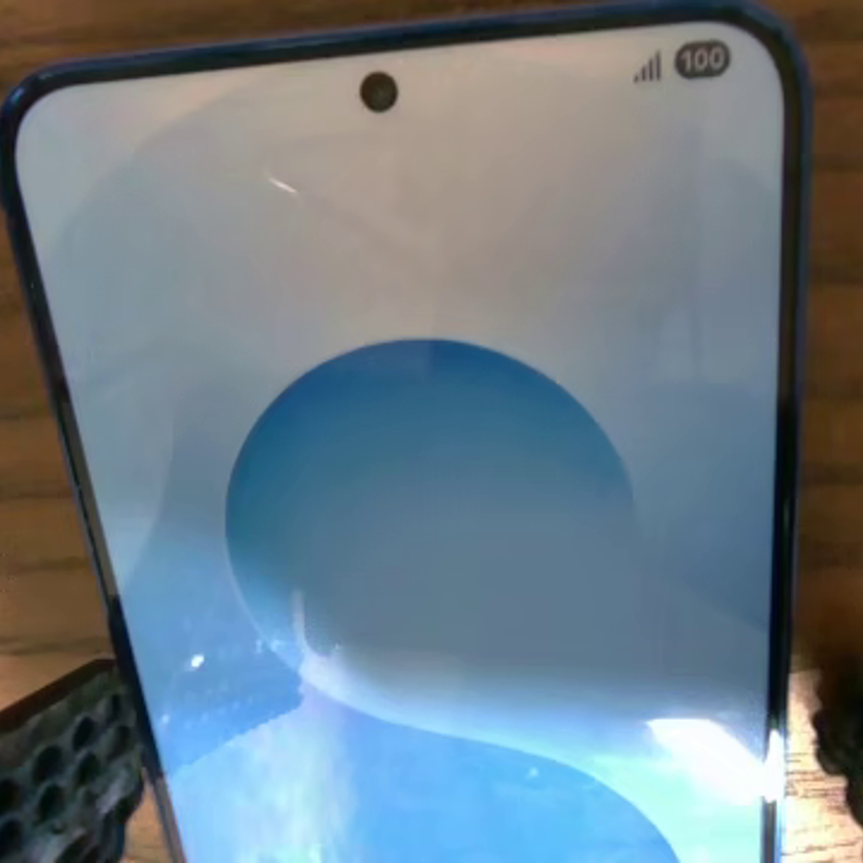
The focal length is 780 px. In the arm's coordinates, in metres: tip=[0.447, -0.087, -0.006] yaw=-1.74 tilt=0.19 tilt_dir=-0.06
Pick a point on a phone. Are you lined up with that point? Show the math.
Phone: at (413, 248)
Going straight down, the gripper lands at: (477, 708)
Gap right in the picture ≈ -0.006 m
Gap up in the picture ≈ 0.055 m
Picture right, in the arm's axes = (cos(yaw), sin(yaw)) = (cos(-1.74), sin(-1.74)) = (-0.168, -0.986)
Picture up, in the arm's axes = (-sin(yaw), cos(yaw)) = (0.986, -0.168)
Move = gap right × picture right + gap up × picture up = -0.006 × (-0.168, -0.986) + 0.055 × (0.986, -0.168) = (0.055, -0.003) m
Target = tip + move = (0.447, -0.087) + (0.055, -0.003) = (0.502, -0.090) m
Length of the move = √(0.055² + (-0.003)²) = 0.055 m
Lined up (within 0.02 m)? 0.055 ≥ 0.02, so no
